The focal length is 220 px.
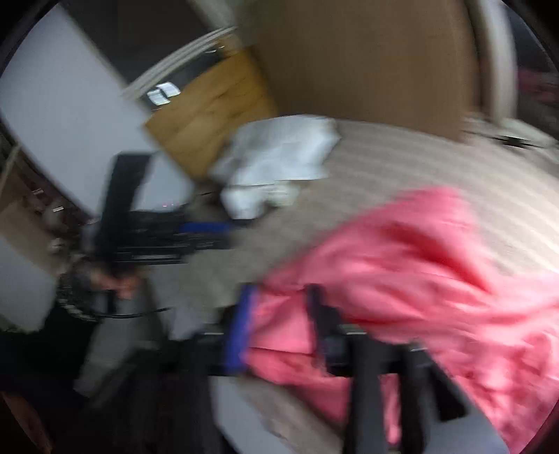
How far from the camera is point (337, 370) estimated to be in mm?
66

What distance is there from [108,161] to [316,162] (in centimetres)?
57.6

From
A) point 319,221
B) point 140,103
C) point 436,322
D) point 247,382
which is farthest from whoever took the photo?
point 140,103

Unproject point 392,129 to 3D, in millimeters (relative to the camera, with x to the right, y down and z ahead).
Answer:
(239, -225, 378)

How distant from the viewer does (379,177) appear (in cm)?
33.2

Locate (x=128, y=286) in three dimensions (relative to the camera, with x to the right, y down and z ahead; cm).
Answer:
(-19.1, 6.6, 21.4)

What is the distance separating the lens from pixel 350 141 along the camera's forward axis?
410 millimetres

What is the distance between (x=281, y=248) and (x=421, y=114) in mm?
380

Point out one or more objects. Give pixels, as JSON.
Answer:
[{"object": "pink garment", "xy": [419, 279]}]

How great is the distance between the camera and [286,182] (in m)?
0.37

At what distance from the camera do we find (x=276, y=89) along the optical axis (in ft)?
1.75

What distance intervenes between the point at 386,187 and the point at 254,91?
1.648ft

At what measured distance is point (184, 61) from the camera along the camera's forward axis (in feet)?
1.42

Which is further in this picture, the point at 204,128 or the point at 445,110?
the point at 204,128

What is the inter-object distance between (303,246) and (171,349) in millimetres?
272

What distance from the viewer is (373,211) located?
29.2cm

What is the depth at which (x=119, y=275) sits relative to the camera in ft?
0.67

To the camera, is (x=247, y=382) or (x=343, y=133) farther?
(x=343, y=133)
